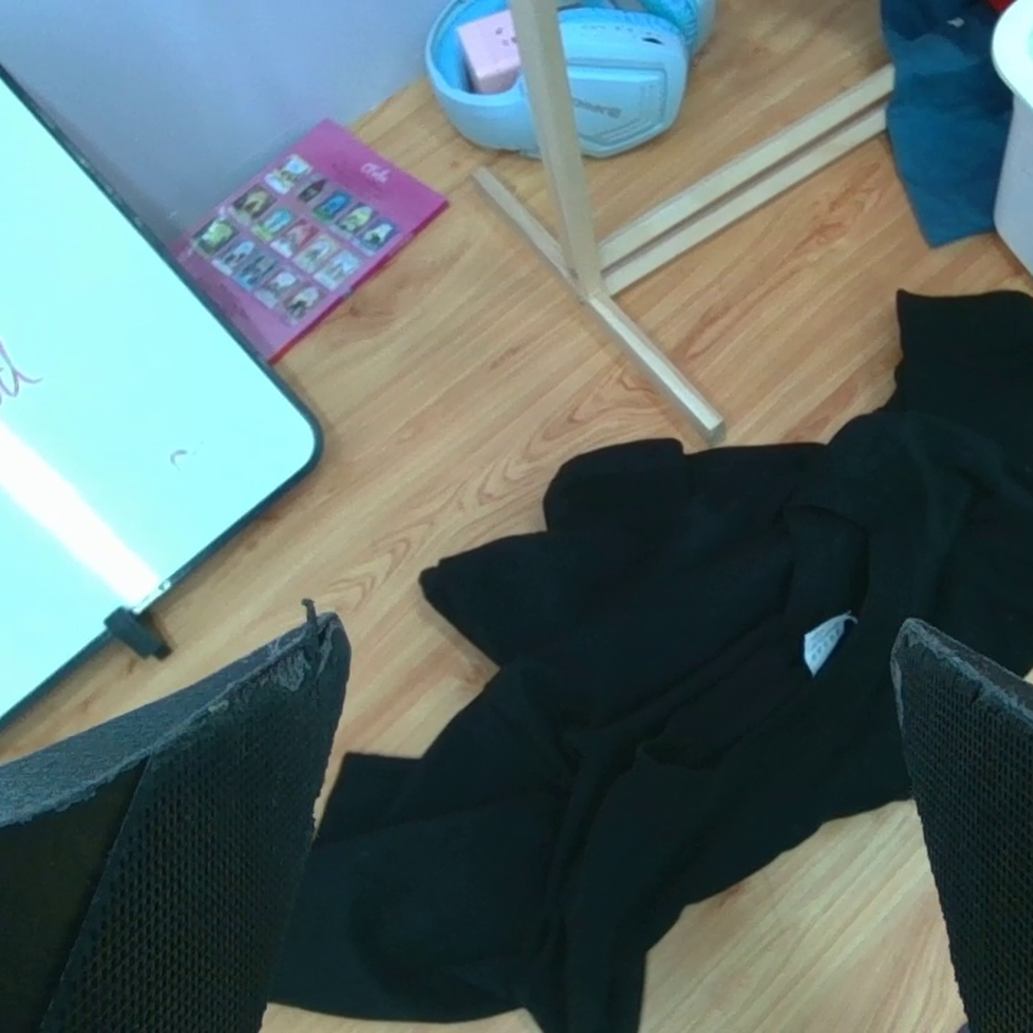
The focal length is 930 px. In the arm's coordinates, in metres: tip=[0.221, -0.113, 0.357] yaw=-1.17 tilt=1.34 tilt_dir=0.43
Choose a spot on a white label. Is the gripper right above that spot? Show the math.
White label: at (822, 640)
Going straight down, the gripper lands at: (699, 864)
Gap right in the picture ≈ 0.060 m
Gap up in the picture ≈ 0.098 m
Picture right, in the arm's axes = (cos(yaw), sin(yaw)) = (cos(-1.17), sin(-1.17)) = (0.390, -0.921)
Picture up, in the arm's axes = (-sin(yaw), cos(yaw)) = (0.921, 0.390)
Move = gap right × picture right + gap up × picture up = 0.060 × (0.390, -0.921) + 0.098 × (0.921, 0.390) = (0.114, -0.017) m
New position = tip + move = (0.221, -0.113) + (0.114, -0.017) = (0.335, -0.130) m
Distance to move = √(0.114² + (-0.017)²) = 0.115 m
Lined up (within 0.02 m)? 0.115 ≥ 0.02, so no
